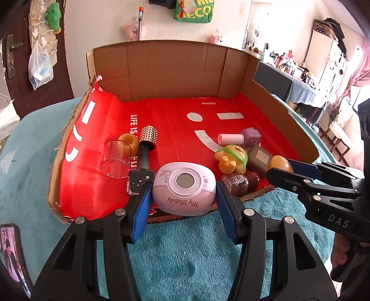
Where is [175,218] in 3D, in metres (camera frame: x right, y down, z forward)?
(-0.008, 0.062, 0.115)

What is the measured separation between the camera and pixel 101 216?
4.95 inches

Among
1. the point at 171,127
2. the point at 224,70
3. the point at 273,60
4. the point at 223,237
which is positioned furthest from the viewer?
the point at 273,60

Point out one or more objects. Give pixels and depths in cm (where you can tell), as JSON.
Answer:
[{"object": "red-lined cardboard tray", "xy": [171, 69], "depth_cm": 26.8}, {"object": "amber ring", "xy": [128, 142]}, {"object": "phone", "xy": [11, 254]}, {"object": "gold-headed microphone", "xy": [148, 138], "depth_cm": 19.2}, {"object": "clear glass", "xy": [115, 162]}]

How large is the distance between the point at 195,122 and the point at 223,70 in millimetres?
152

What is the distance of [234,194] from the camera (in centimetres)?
15.5

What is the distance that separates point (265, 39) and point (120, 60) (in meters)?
1.790

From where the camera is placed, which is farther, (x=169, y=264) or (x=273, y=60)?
(x=273, y=60)

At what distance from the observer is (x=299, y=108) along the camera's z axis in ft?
5.245

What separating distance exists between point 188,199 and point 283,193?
18.3cm

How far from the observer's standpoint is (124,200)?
0.151 m

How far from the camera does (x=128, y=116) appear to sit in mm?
261

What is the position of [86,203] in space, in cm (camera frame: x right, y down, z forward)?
(-10.8, 6.2, 12.3)

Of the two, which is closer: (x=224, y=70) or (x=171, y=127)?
(x=171, y=127)

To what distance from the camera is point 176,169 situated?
0.113 m

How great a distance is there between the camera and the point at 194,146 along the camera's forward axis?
0.732 feet

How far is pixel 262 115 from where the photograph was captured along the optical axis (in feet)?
0.921

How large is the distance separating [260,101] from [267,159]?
0.156 metres
